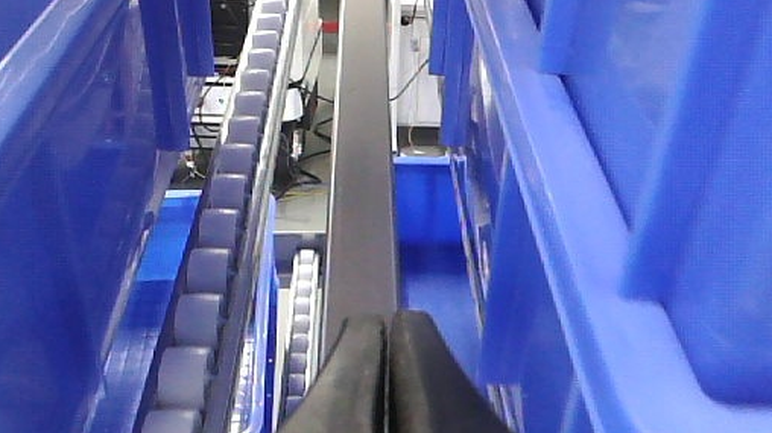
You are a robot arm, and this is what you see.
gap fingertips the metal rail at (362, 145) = 396 mm
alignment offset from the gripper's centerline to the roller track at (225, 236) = left by 83 mm, down by 105 mm
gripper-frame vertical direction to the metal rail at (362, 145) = down
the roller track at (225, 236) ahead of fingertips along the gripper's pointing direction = 271 mm
